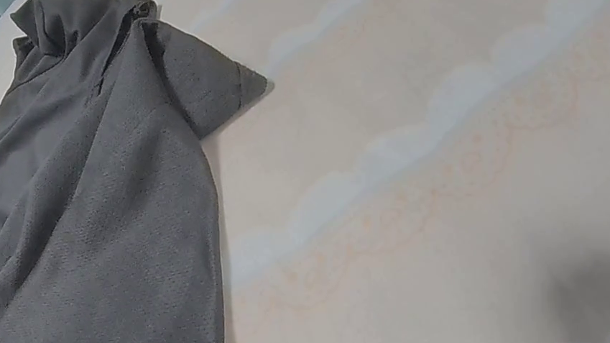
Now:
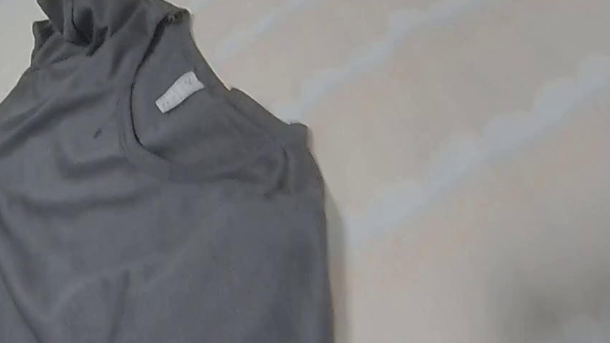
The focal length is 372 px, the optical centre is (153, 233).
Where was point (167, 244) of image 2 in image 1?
[129, 241]
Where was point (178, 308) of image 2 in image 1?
[139, 314]
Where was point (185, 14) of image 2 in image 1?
[152, 5]
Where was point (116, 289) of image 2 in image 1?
[78, 298]
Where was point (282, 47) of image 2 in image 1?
[249, 16]
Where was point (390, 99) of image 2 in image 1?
[372, 43]
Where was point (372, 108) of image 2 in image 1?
[352, 57]
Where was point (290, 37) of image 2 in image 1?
[258, 4]
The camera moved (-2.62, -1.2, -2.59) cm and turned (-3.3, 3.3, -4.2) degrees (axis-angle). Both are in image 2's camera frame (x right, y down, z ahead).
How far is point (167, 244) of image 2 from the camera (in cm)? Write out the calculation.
Match in image 1: (129, 241)
Lens distortion: small
Corrected for the turn = (129, 241) rotated by (3.3, -3.3, 4.2) degrees = (108, 217)
Shift in x = 108 - 167 = -59 px
Pixels from centre = 108 - 153 = -45 px
Depth = (focal length * move right - pixels from centre * move ahead) / shift = (372 * (-2.62) - (-45) * (-2.59)) / (-59) = (-974.64 - 116.55) / (-59) = -1091.19 / (-59) = 18.5 cm
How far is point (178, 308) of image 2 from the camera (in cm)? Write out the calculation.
Match in image 1: (139, 314)
Lens distortion: small
Corrected for the turn = (139, 314) rotated by (3.3, -3.3, 4.2) degrees = (113, 290)
Shift in x = 113 - 178 = -65 px
Pixels from centre = 113 - 153 = -40 px
Depth = (focal length * move right - pixels from centre * move ahead) / shift = (372 * (-2.62) - (-40) * (-2.59)) / (-65) = (-974.64 - 103.6) / (-65) = -1078.24 / (-65) = 16.6 cm
